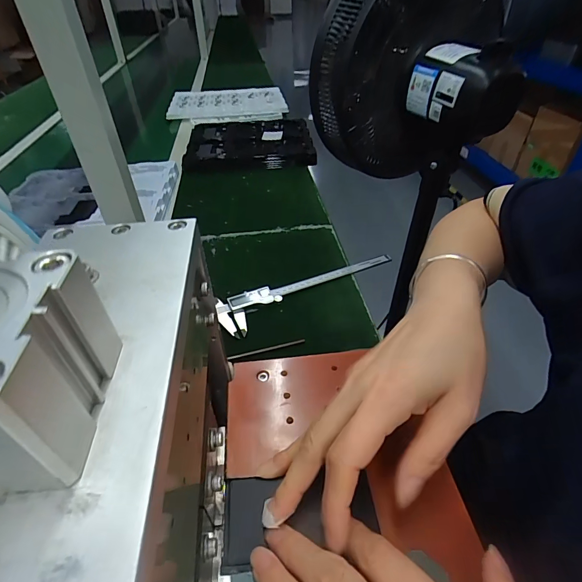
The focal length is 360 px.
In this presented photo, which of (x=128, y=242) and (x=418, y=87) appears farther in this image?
(x=418, y=87)

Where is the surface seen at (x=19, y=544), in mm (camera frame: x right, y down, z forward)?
(-65, 61, 86)

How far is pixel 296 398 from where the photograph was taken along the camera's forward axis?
266 millimetres

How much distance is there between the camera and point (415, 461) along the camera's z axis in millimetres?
192

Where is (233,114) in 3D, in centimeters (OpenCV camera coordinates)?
(-18.1, -55.5, 113.2)

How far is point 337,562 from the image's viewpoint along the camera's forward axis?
0.524 feet

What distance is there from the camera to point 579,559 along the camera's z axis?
200 mm

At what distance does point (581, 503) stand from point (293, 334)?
1.005 feet

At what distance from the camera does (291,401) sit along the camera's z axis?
0.264 m

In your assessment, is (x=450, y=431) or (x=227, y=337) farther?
(x=227, y=337)

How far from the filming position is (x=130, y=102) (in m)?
1.908

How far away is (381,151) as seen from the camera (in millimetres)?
601

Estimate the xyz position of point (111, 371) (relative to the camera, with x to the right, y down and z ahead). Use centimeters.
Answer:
(-6.1, 2.7, 12.3)

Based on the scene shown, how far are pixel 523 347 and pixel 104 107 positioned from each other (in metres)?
0.584

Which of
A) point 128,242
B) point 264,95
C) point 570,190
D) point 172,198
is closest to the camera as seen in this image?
point 128,242

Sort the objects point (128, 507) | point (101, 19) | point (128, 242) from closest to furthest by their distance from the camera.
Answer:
point (128, 507)
point (128, 242)
point (101, 19)

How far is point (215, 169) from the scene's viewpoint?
84.1 centimetres

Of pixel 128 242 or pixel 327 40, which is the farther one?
pixel 327 40

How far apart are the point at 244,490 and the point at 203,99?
1331mm

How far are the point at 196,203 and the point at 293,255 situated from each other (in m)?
0.270

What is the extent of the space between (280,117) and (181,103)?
13.80 inches

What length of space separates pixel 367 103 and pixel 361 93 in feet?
0.085

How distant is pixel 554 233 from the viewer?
286 millimetres
